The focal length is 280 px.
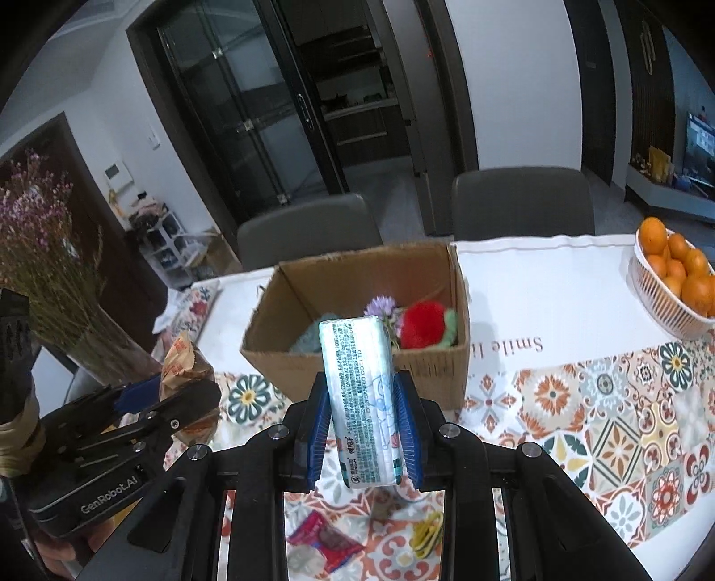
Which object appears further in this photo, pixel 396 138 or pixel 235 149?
pixel 396 138

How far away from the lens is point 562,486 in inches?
1.86

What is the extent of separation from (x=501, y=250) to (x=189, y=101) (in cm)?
174.6

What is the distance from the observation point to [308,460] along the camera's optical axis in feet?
0.229

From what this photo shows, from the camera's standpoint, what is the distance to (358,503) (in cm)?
26.9

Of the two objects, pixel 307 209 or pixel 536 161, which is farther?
pixel 536 161

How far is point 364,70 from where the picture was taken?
7.807ft

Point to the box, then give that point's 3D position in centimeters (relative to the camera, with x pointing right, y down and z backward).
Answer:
[428,377], at (6.3, 6.5, -24.7)

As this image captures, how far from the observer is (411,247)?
0.315 meters

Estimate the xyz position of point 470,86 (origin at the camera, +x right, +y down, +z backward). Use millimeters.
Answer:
(465, -942, -823)

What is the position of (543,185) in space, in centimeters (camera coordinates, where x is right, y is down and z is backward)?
(40.9, -27.6, -47.6)

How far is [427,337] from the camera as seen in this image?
32.8 cm

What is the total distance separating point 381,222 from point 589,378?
202.2 centimetres

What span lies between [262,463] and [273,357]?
207mm

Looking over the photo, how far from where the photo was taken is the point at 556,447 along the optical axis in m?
0.239

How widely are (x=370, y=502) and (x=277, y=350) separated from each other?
0.225 m

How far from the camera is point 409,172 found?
2.710m

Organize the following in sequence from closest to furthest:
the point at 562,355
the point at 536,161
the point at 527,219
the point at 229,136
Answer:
the point at 562,355, the point at 527,219, the point at 536,161, the point at 229,136
